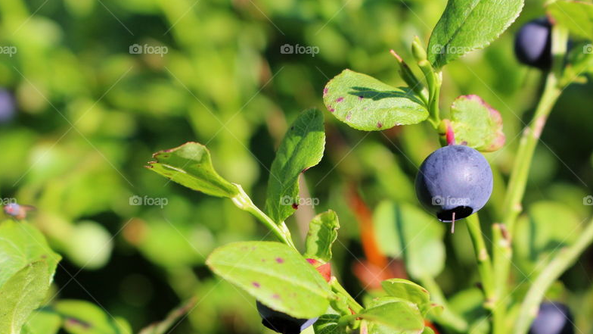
Between the leaf with red spot at 476,124 and the green stem at 570,252, which is further from where the shot was taken?
The green stem

Tell me the distance from the viewpoint to the blueberry at 454,182. Answer in inches.
Around 4.2 inches

Checking: how far is the green leaf at 273,277 from my camera right now? Answer in inches.
Around 3.8 inches

